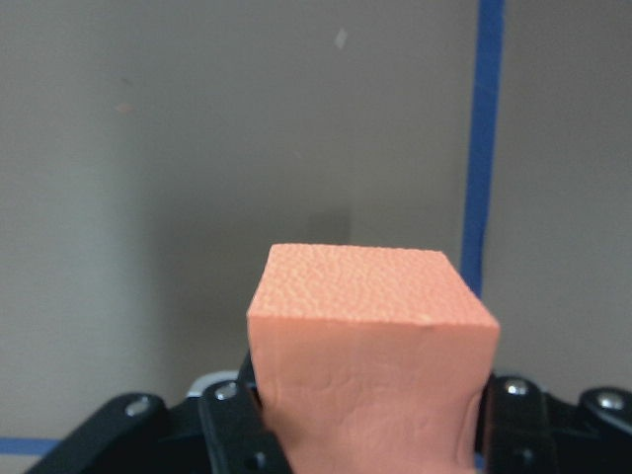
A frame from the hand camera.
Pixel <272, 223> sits 21.1 cm from the camera.
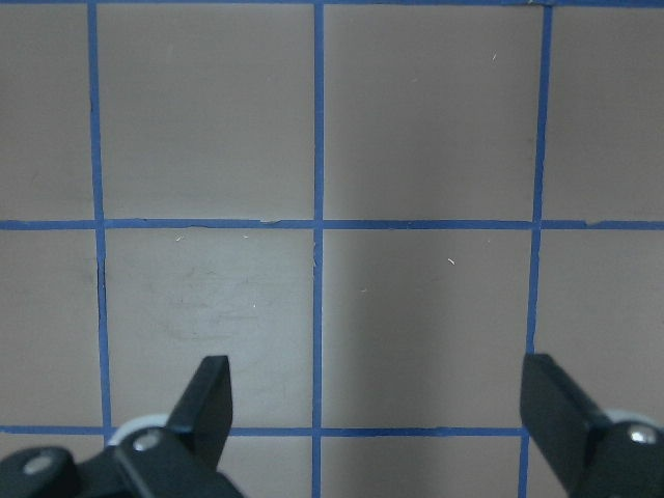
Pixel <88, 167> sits 53.2 cm from the camera.
